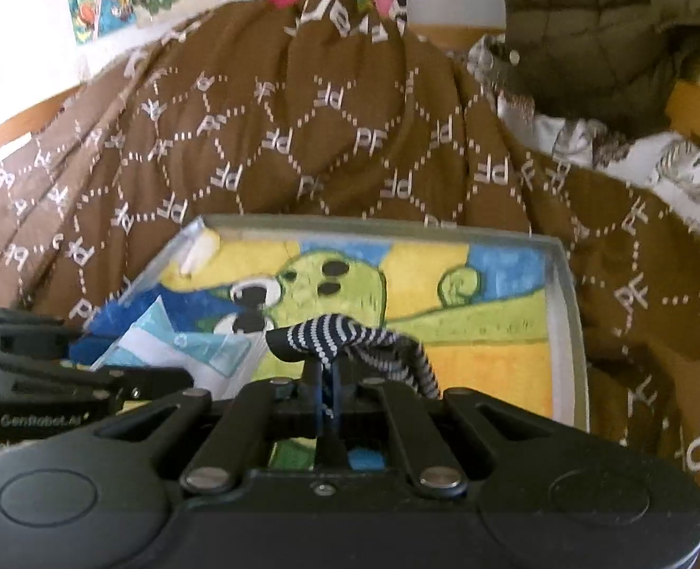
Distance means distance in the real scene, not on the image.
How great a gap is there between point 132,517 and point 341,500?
1.31 inches

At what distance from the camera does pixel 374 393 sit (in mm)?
101

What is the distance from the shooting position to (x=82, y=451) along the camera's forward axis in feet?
0.189

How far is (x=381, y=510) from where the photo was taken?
0.054m

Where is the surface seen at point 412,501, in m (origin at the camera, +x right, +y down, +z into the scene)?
(0.010, 0.034, 0.056)

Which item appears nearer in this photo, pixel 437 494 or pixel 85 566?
pixel 85 566

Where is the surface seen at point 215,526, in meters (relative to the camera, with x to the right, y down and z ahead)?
(-0.020, 0.035, 0.048)

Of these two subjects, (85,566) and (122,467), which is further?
(122,467)

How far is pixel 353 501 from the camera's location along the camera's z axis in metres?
0.056

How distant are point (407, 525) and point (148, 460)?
0.046 m

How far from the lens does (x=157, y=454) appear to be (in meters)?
0.063

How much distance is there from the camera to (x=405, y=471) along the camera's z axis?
6.3cm

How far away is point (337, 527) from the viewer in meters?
0.050

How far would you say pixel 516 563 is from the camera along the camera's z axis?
4.1cm

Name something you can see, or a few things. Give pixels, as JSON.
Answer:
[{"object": "striped sock", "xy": [346, 342]}]

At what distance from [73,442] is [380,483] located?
59 mm

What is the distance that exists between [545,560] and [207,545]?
4.8 cm
